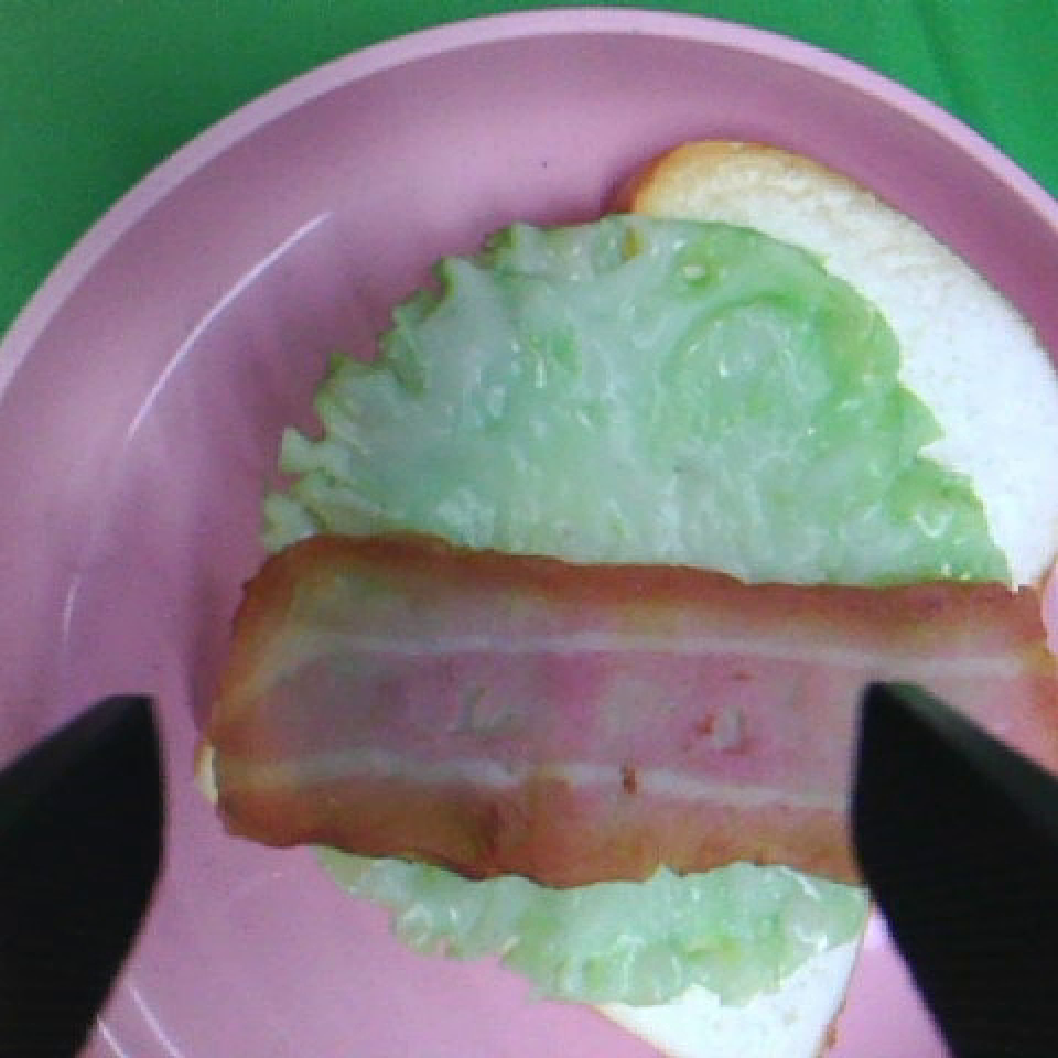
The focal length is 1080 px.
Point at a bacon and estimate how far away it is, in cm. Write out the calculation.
Pixel: (483, 715)
Endpoints: (631, 878), (657, 566)
Apparent size = √((657 − 631)² + (878 − 566)²) = 313 px
True size ≈ 4.5 cm
Distance from the camera = focal length × true size / apparent size = 1080 × 4.5 / 313 = 15.5 cm
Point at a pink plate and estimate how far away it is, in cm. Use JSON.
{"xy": [82, 552], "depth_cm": 15.6}
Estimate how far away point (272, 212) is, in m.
0.159
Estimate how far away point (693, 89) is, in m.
0.170
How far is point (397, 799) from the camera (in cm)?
14.8
